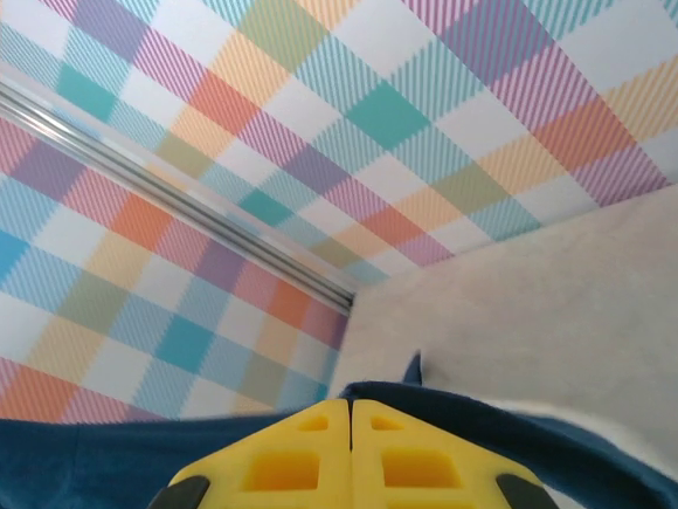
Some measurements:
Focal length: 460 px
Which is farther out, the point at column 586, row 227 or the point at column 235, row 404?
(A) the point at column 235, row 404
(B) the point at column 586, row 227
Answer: (A) the point at column 235, row 404
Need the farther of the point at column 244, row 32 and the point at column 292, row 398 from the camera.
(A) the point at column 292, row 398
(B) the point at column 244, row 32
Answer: (A) the point at column 292, row 398
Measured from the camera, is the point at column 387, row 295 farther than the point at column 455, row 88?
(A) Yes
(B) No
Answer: (A) Yes
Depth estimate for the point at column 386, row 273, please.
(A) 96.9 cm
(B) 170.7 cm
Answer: (A) 96.9 cm
